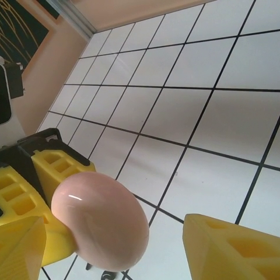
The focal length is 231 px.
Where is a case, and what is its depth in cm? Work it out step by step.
Location: (100, 220)
Edges: (75, 174), (131, 266)
Span in the image = sqrt((131 - 75)^2 + (266 - 174)^2) = 108 px
Real span: about 4.8 cm
Depth = focal length * real span / span in the image = 231 * 4.8 / 108 = 10.3 cm
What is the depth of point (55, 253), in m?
0.10
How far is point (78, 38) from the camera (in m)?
0.81
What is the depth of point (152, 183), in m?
0.35
